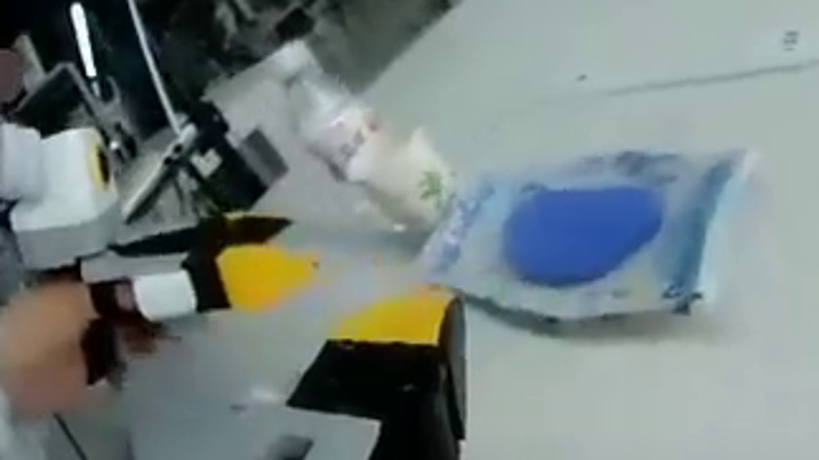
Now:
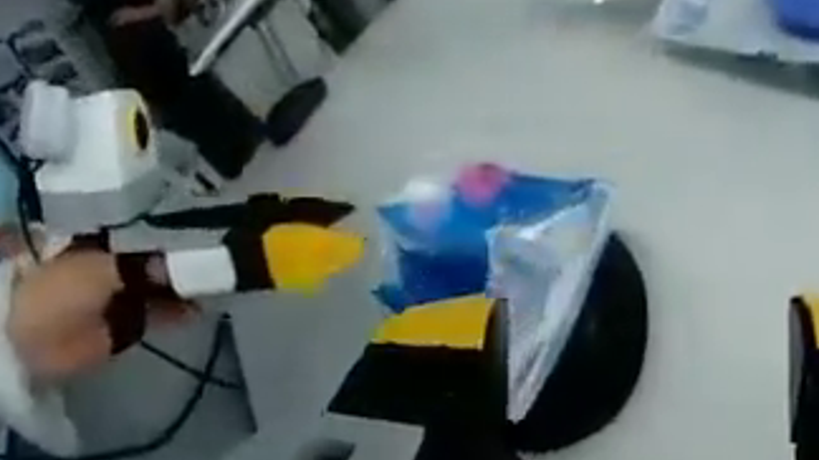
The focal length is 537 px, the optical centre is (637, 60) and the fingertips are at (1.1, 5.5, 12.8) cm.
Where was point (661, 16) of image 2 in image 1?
[426, 255]
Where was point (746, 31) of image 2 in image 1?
[486, 272]
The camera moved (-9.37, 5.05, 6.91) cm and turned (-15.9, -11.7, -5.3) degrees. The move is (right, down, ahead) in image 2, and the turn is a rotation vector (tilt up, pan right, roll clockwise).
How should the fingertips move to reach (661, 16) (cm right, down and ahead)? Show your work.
In image 1: (426, 255)
Lens distortion: too large to triangulate
Estimated depth ≈ 30.5 cm
Right of the camera = (x - centre x) · depth / focal length = (661 - 637) · 30.5 / 537 = 1.4 cm
Down from the camera = (y - centre y) · depth / focal length = (16 - 60) · 30.5 / 537 = -2.5 cm
Offset = (right, down, depth) - fingertips = (1.4, -2.5, 30.5) - (1.1, 5.5, 12.8) = (0.3, -8.0, 17.7) cm
Between the fingers? no
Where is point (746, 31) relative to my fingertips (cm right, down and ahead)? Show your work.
In image 1: (486, 272)
Lens distortion: too large to triangulate
Estimated depth ≈ 27.5 cm
Right of the camera = (x - centre x) · depth / focal length = (746 - 637) · 27.5 / 537 = 5.6 cm
Down from the camera = (y - centre y) · depth / focal length = (31 - 60) · 27.5 / 537 = -1.5 cm
Offset = (right, down, depth) - fingertips = (5.6, -1.5, 27.5) - (1.1, 5.5, 12.8) = (4.5, -7.0, 14.7) cm
Between the fingers? no
